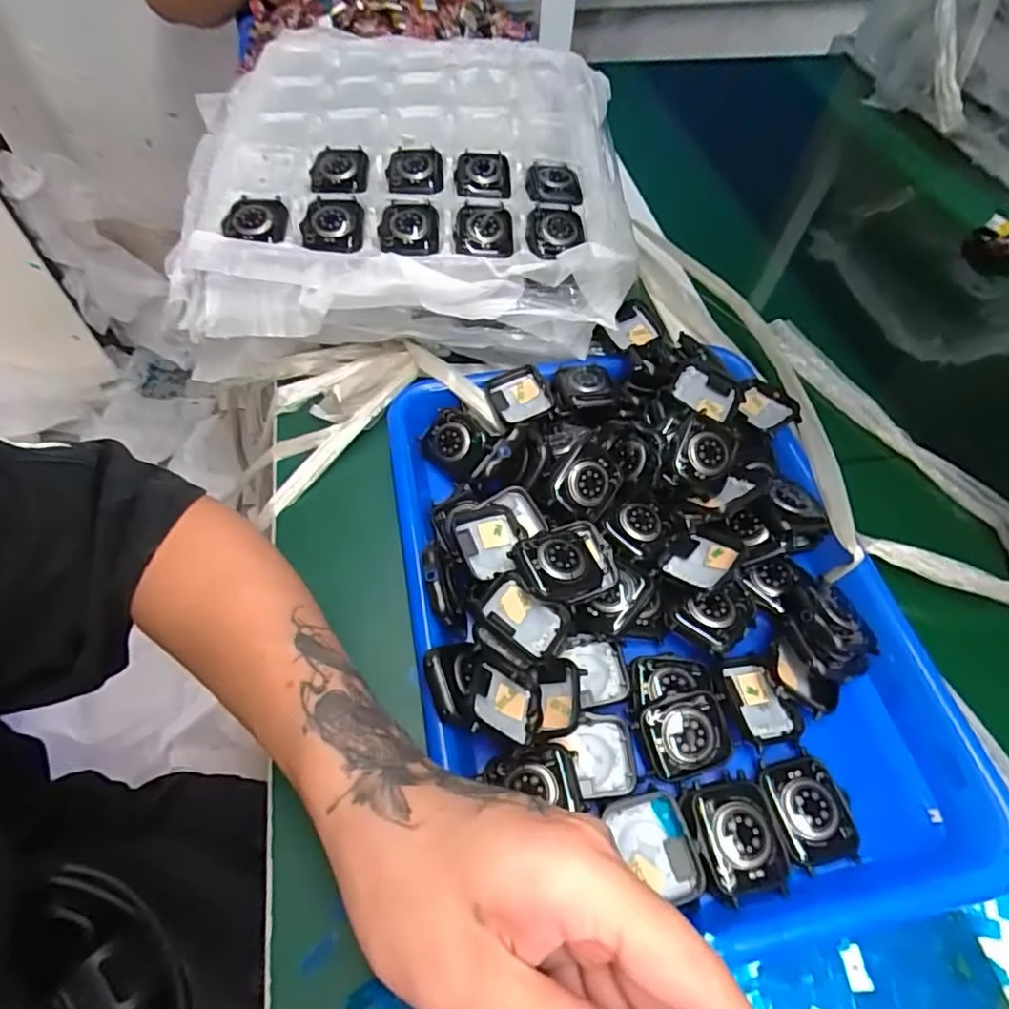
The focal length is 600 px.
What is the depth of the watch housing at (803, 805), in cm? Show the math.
Endpoints: (790, 758), (832, 863)
Physical size ≈ 5.2 cm
Size in pixels = √((832 − 790)² + (863 − 758)²) = 113 px
Depth = focal length × physical size ÷ size in pixels = 600 × 5.2 ÷ 113 = 27.6 cm
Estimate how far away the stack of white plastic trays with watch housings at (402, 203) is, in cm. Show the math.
Endpoints: (166, 264), (637, 261)
Physical size ≈ 37.7 cm
Size in pixels = √((637 − 166)² + (264 − 261)²) = 471 px
Depth = focal length × physical size ÷ size in pixels = 600 × 37.7 ÷ 471 = 48.0 cm
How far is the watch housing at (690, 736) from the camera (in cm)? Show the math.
Endpoints: (644, 748), (725, 721)
Physical size ≈ 4.1 cm
Size in pixels = √((725 − 644)² + (748 − 721)²) = 85 px
Depth = focal length × physical size ÷ size in pixels = 600 × 4.1 ÷ 85 = 28.9 cm
